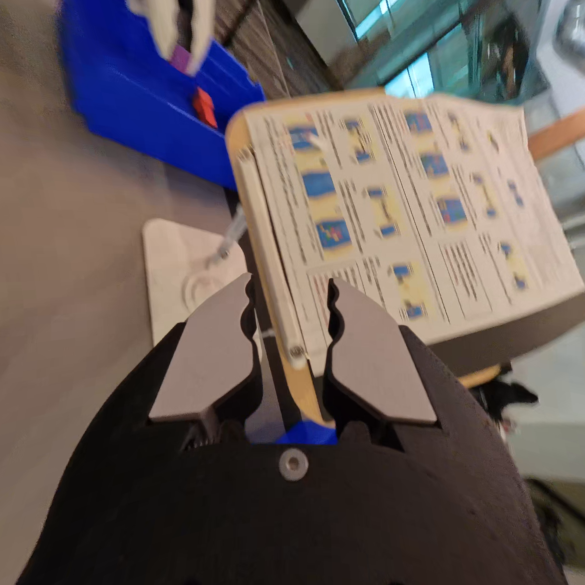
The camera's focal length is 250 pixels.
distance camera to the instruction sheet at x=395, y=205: 0.267 m
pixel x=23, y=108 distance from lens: 0.262 m
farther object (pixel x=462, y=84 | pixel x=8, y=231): pixel x=462, y=84
